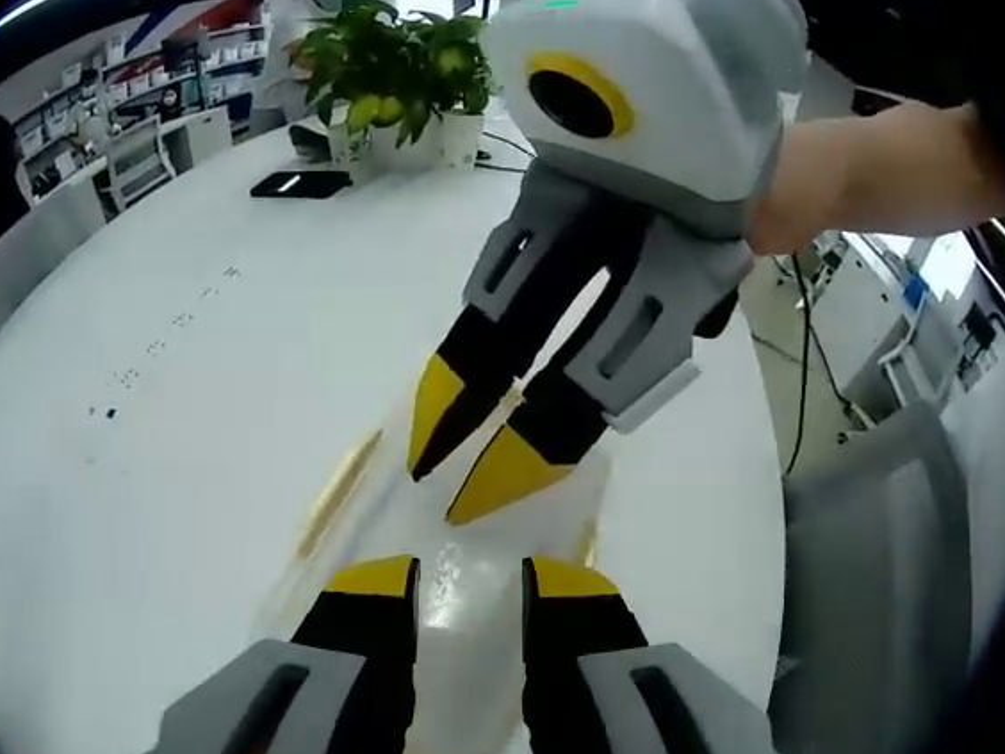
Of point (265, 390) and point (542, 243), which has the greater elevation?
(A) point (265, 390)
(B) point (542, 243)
B
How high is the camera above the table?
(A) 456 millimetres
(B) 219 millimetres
B
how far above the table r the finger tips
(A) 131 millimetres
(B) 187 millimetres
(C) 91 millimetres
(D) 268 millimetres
C
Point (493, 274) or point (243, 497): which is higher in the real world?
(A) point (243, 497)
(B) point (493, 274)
B
